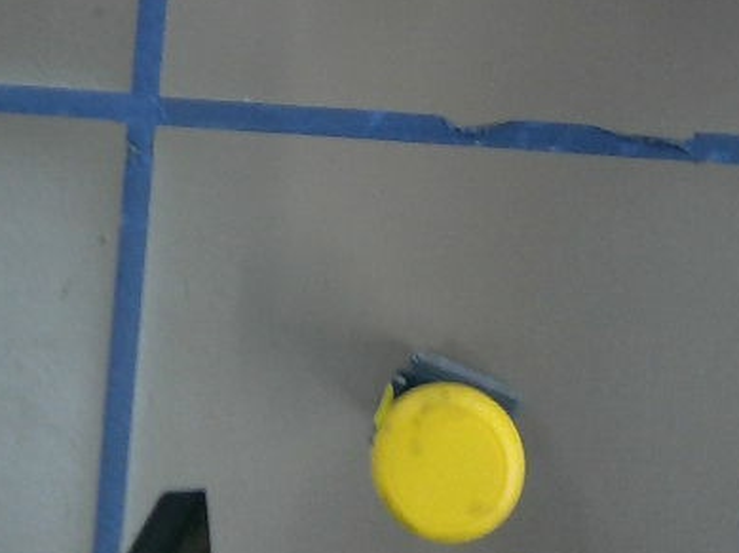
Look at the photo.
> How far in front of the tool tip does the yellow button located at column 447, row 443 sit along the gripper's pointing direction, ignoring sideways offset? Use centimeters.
about 5.9 centimeters
